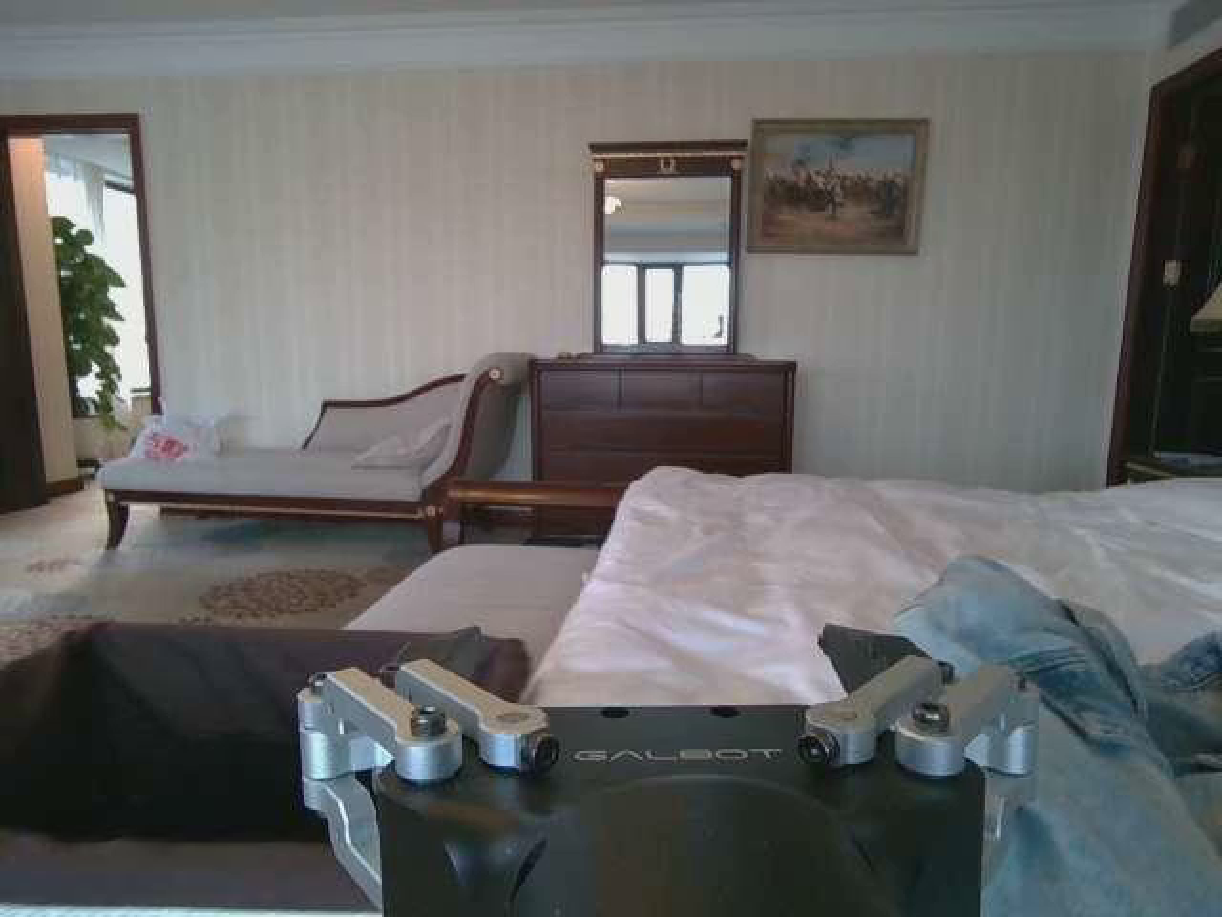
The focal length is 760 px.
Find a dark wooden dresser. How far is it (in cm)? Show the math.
Position in the image: (613, 419)
Edges: (533, 419), (791, 419)
Size in pixels = 791 − 533 = 258 px
True size ≈ 113.2 cm
Distance = focal length × true size / size in pixels = 760 × 113.2 / 258 = 333.5 cm
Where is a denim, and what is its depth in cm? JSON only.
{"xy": [1117, 839], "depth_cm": 30.5}
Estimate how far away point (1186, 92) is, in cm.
315.2
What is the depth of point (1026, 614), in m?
0.426
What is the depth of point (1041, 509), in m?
1.601
